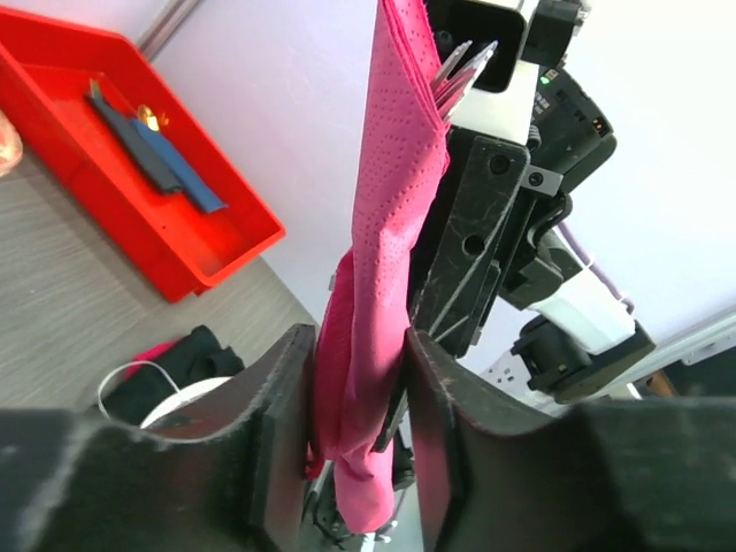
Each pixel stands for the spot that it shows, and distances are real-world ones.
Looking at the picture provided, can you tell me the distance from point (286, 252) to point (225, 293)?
0.213m

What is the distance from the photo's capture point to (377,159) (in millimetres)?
113

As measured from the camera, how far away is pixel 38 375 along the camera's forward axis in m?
0.426

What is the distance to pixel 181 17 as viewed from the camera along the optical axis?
0.787 meters

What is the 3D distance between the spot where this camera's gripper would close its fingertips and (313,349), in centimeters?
1.6

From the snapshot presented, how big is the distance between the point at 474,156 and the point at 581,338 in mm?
345

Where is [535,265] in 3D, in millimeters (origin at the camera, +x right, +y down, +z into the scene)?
(109, -9, 297)

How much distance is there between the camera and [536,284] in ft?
1.023

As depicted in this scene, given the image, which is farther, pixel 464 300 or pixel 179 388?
pixel 179 388

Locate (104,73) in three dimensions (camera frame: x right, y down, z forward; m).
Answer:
(-0.457, -0.354, 0.770)

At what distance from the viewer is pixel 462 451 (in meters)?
0.068

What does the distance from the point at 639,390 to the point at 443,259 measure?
3.386 ft

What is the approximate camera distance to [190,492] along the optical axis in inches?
2.08

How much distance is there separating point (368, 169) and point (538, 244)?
0.699 feet

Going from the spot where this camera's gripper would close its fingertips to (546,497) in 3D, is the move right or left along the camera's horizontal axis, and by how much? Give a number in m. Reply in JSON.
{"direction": "right", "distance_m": 0.021}

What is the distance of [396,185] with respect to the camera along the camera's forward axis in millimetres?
113

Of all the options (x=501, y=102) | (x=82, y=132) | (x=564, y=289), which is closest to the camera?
(x=501, y=102)

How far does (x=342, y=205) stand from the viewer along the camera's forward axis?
861mm

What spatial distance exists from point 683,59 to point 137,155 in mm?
855

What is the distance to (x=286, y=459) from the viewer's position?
0.325 ft

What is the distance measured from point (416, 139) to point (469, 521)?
0.080 meters

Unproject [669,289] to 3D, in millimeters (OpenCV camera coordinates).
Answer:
(538, 19, 800)

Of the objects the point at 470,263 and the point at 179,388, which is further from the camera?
the point at 179,388

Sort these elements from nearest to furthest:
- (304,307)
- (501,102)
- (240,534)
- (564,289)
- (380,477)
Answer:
(240,534)
(380,477)
(501,102)
(564,289)
(304,307)

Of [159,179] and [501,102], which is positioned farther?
[159,179]

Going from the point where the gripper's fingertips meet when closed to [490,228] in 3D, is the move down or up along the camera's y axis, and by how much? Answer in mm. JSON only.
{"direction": "up", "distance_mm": 37}

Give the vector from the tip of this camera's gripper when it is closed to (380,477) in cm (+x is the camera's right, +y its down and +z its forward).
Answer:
(0.7, 5.4, 1.3)
